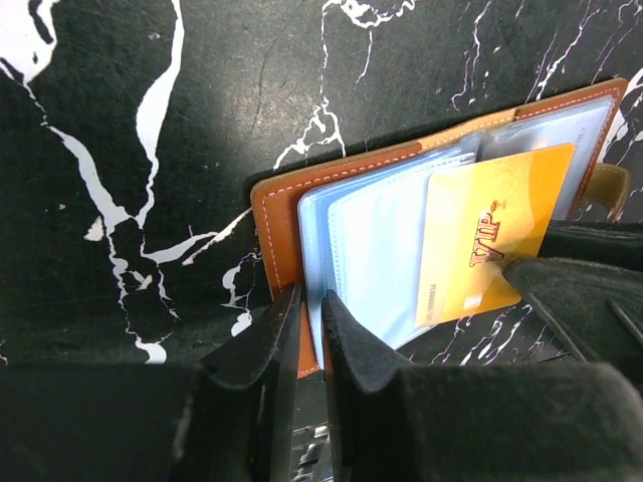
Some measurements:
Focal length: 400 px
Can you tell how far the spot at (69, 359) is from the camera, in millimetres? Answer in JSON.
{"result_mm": 128}

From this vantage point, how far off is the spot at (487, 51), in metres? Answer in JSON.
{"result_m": 0.125}

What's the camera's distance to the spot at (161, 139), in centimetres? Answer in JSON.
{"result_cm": 10.0}

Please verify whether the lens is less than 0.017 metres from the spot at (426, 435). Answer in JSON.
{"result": false}

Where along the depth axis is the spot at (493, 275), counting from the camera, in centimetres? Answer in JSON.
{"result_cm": 16.9}

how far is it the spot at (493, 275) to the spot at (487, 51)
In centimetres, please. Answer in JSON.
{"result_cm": 9.0}

